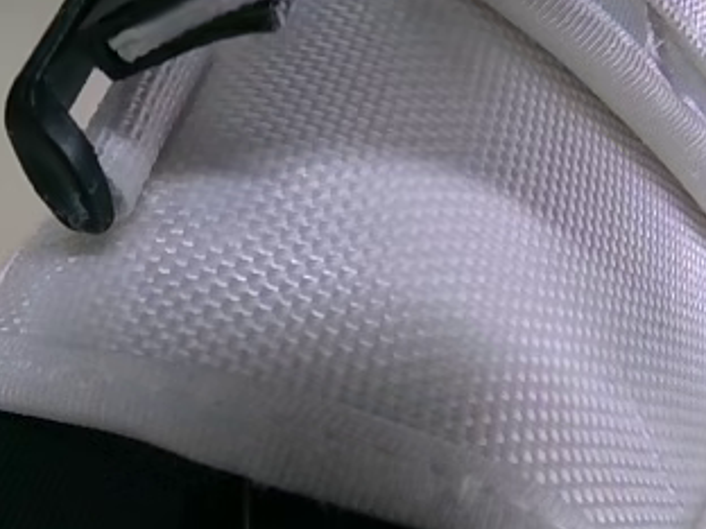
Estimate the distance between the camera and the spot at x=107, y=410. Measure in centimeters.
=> approximately 6.2 centimeters
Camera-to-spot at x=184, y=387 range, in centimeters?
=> approximately 6.1 centimeters
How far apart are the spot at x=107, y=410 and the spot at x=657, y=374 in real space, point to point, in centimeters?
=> approximately 5.3 centimeters
